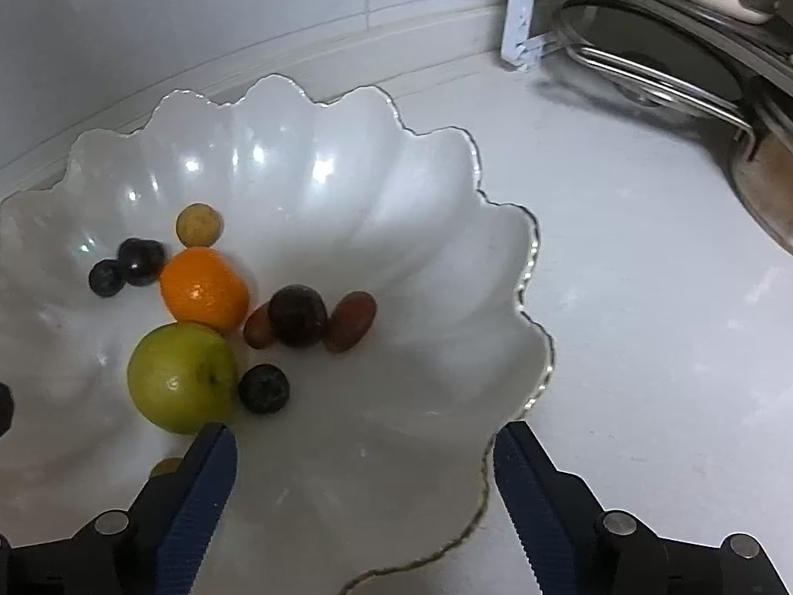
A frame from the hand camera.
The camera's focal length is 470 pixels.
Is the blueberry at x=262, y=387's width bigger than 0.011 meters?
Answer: Yes.
